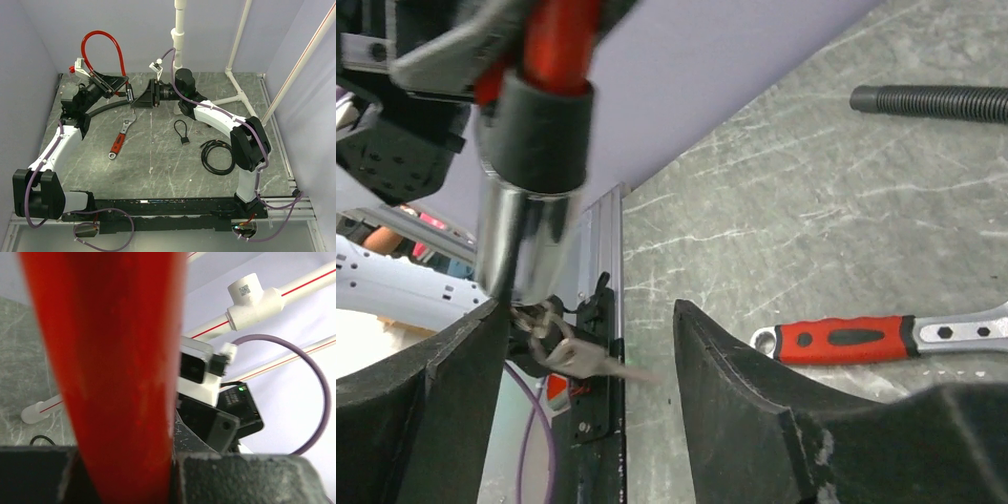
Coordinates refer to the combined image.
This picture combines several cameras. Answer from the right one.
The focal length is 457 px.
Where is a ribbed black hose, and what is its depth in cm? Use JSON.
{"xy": [952, 101], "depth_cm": 36.3}
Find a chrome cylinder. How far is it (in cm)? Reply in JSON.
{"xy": [521, 241], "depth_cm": 11.2}
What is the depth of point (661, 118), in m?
0.644
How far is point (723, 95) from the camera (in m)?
0.612
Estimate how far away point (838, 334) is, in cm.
35.4
